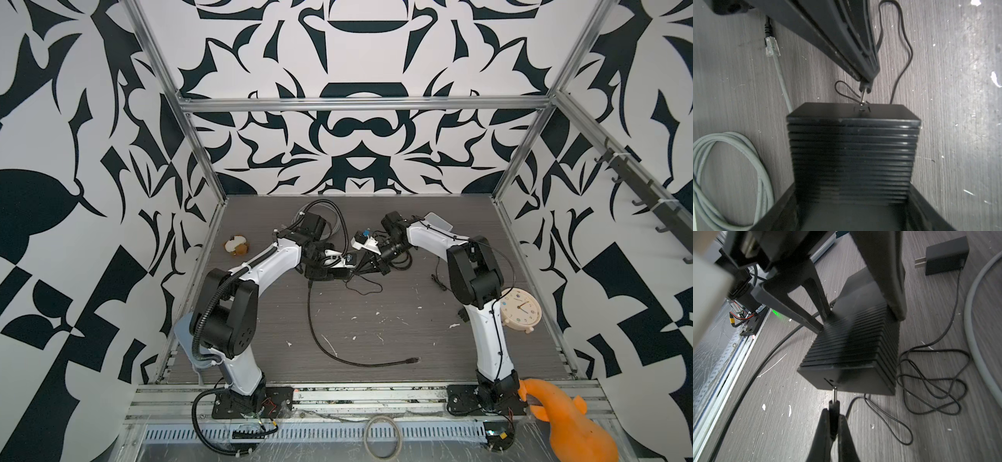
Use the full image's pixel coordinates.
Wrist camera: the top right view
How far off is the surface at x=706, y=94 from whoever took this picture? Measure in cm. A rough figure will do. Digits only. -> 26
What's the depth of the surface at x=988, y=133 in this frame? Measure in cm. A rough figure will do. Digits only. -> 13
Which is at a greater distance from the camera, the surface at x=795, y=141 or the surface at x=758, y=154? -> surface at x=758, y=154
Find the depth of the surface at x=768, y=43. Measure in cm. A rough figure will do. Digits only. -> 17
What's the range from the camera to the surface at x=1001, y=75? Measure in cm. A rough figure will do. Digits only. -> 12
